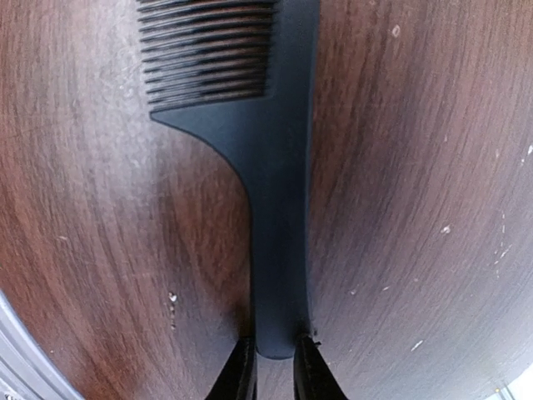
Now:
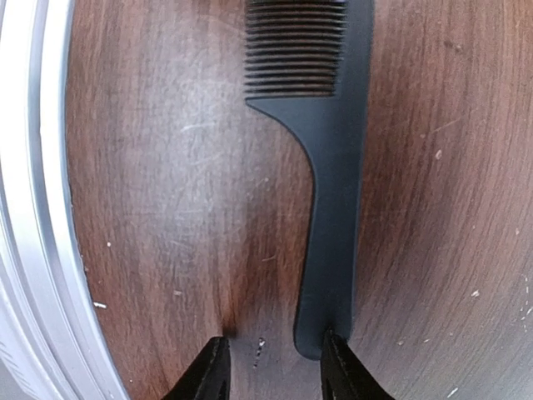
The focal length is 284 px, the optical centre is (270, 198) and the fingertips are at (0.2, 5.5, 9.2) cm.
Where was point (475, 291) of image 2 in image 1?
[445, 226]
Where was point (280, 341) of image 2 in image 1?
[195, 294]
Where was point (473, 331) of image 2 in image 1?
[442, 276]
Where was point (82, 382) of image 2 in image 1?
[18, 366]
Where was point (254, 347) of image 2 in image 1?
[165, 303]
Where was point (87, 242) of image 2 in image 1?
out of view
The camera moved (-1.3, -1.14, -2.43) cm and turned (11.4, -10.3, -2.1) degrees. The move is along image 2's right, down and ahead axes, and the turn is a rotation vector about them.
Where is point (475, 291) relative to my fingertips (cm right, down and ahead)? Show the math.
Match in image 1: (445, 226)
Lens distortion: too large to triangulate
Estimated depth ≈ 8.7 cm
Right of the camera ≈ 8.0 cm
Down from the camera ≈ 3.6 cm
From the fingertips = (right, down, depth) - fingertips = (8.0, 3.6, 8.7) - (0.2, 5.5, 9.2) = (7.8, -1.9, -0.5) cm
Would the fingertips close on that exact spot? no
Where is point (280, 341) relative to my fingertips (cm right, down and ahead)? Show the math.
Match in image 1: (195, 294)
Lens distortion: too large to triangulate
Estimated depth ≈ 9.6 cm
Right of the camera ≈ 0.4 cm
Down from the camera ≈ 5.3 cm
From the fingertips = (right, down, depth) - fingertips = (0.4, 5.3, 9.6) - (0.2, 5.5, 9.2) = (0.2, -0.2, 0.4) cm
Would the fingertips close on that exact spot? yes
